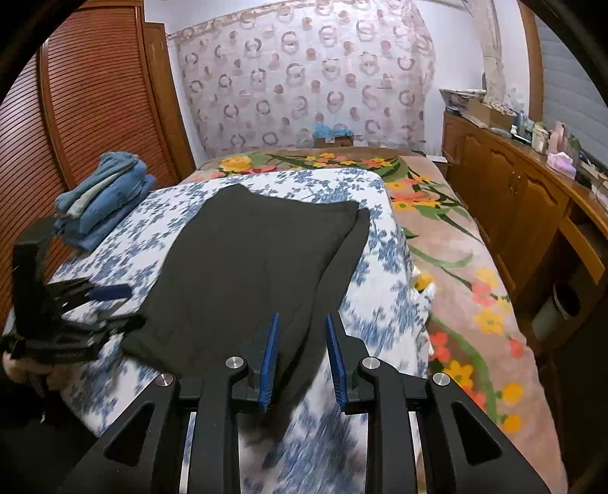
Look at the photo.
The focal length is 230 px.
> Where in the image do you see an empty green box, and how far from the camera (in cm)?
Not in this picture
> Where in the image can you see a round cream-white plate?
No round cream-white plate visible
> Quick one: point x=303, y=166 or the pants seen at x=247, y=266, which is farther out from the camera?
point x=303, y=166
